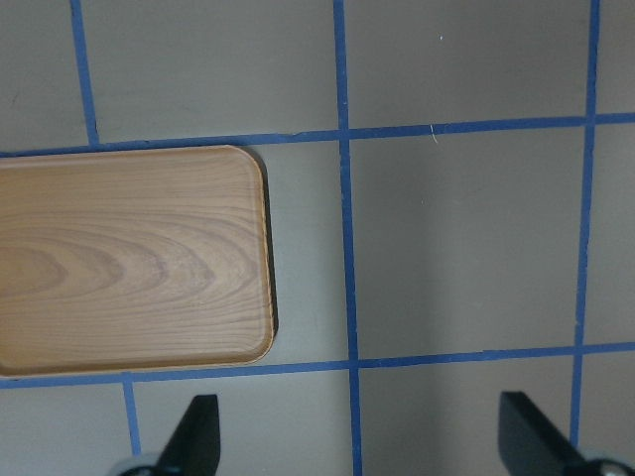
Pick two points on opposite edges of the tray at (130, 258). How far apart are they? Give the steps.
Real size ≈ 22.5 cm
Edge pixels: (127, 152), (139, 369)
Apparent size = √((139 - 127)² + (369 - 152)²) = 217 px
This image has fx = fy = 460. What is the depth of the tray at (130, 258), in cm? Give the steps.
Depth = focal length · real size / apparent size = 460 · 22.5 / 217 = 47.7 cm
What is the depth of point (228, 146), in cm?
44.2
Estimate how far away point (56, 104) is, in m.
0.44
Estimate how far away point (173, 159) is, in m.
0.45
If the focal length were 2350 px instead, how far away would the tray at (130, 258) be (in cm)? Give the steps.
Depth = focal length · real size / apparent size = 2350 · 22.5 / 217 = 243.7 cm
